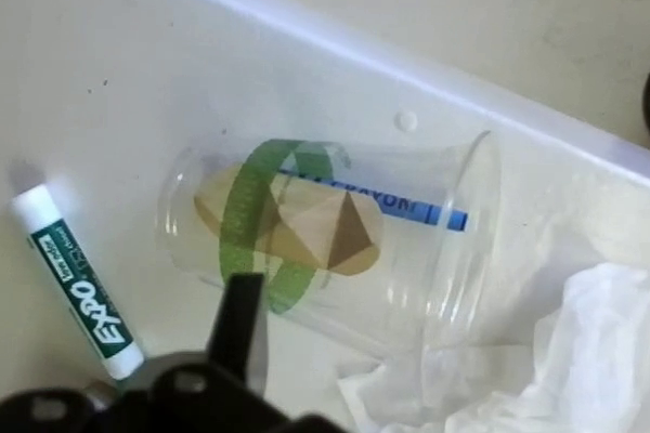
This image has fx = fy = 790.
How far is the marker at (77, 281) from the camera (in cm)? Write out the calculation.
Real span ≈ 9.3 cm
Endpoints: (25, 192), (131, 374)
Apparent span = sqrt((131 - 25)^2 + (374 - 192)^2) = 211 px
Depth = focal length * real span / apparent span = 790 * 9.3 / 211 = 34.8 cm
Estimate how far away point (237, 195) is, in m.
0.275
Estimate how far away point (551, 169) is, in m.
0.301
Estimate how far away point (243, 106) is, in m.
0.320
